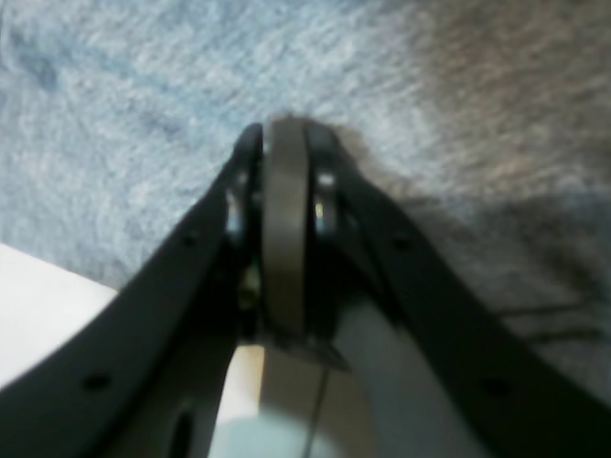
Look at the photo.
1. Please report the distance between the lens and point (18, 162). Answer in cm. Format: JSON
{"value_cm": 15}
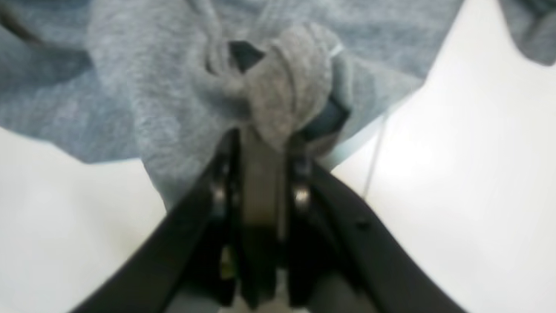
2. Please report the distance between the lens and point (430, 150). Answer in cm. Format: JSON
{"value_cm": 24}
